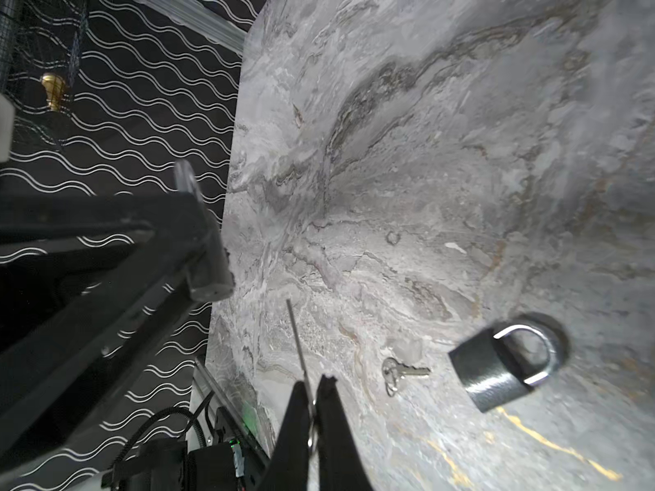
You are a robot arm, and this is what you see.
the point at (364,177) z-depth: 257 mm.
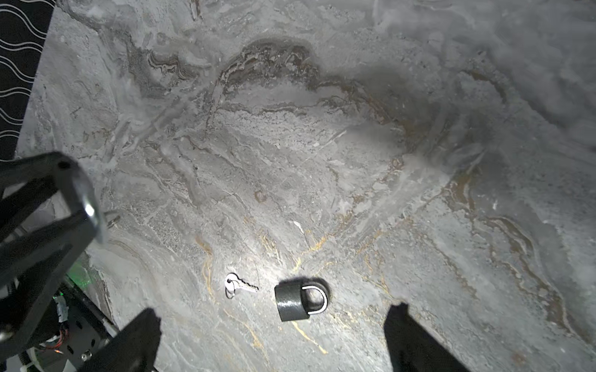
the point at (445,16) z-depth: 223 mm.
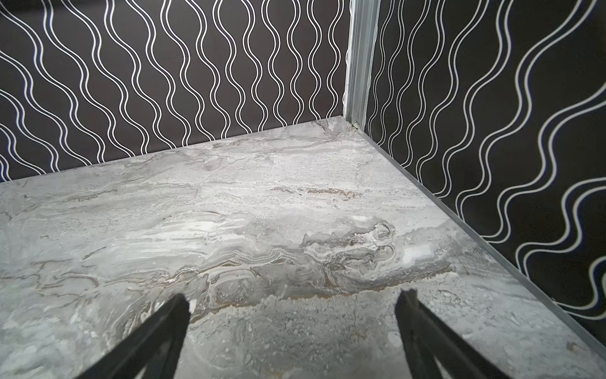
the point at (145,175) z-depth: 352 mm.
